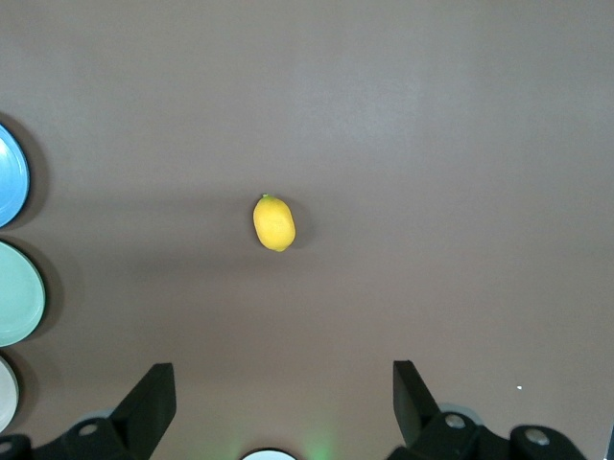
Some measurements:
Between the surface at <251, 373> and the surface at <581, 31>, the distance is 77cm.
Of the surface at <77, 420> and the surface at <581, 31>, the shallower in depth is the surface at <581, 31>.
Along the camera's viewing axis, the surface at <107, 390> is 69cm out.
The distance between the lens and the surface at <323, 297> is 65cm.
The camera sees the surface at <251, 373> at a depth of 68cm.
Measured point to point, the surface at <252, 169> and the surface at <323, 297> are 25cm apart.
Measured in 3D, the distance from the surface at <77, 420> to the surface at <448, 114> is 87cm.
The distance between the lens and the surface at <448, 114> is 58cm.
